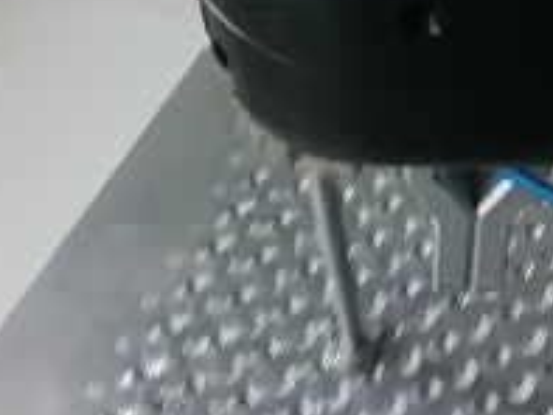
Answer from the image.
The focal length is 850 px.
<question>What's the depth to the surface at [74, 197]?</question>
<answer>138.9 cm</answer>
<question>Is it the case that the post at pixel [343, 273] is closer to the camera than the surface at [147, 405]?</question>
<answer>Yes</answer>
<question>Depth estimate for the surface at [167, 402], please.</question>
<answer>30.4 cm</answer>
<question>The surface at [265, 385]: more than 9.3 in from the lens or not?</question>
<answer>Yes</answer>
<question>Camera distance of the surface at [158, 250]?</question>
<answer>35.3 cm</answer>
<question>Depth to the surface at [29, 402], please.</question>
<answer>31.4 cm</answer>
